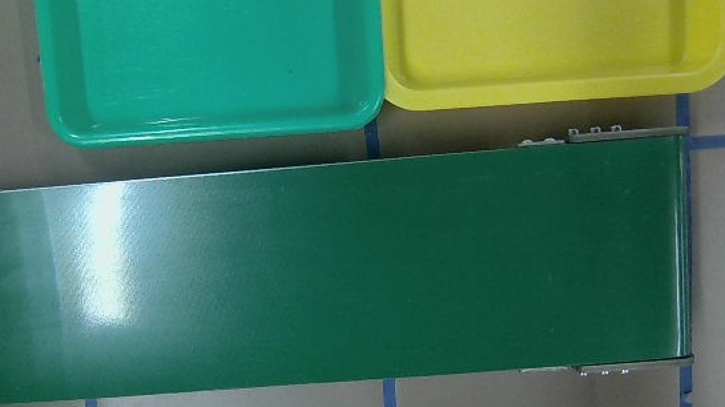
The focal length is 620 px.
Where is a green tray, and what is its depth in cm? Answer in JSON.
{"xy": [157, 57], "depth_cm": 47.0}
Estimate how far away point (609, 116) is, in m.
0.472
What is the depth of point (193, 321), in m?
0.430
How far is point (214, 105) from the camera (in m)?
0.473
